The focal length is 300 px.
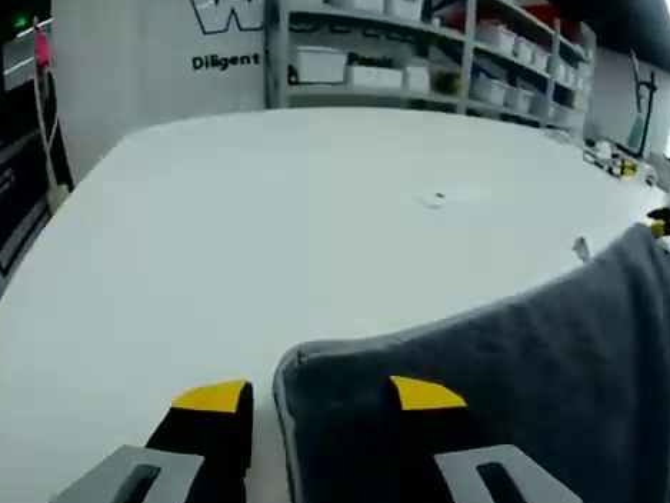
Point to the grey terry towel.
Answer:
(566, 379)

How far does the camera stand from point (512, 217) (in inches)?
12.41

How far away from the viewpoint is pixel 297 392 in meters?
0.133

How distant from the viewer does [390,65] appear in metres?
2.377

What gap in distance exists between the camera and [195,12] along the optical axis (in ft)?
5.089

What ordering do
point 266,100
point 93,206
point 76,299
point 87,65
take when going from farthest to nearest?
point 266,100 → point 87,65 → point 93,206 → point 76,299

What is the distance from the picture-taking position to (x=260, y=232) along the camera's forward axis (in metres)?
0.254

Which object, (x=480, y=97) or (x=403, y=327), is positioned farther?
(x=480, y=97)

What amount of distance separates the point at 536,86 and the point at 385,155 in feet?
13.282

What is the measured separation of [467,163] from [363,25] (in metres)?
2.314

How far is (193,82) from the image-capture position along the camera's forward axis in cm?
188.2

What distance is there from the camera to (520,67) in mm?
2720

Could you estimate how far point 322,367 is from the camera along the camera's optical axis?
0.478 ft

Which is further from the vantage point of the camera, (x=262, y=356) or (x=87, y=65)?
(x=87, y=65)

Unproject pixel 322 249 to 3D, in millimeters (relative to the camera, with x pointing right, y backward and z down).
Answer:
(-10, -239, -2)

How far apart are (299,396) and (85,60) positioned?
2.515 meters

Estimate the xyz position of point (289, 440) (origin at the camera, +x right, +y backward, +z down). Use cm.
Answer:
(-1.8, -11.2, 8.2)

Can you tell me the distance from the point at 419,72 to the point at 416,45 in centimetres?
47.5

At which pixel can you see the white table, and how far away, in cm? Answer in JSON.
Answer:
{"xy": [280, 222], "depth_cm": 26.8}
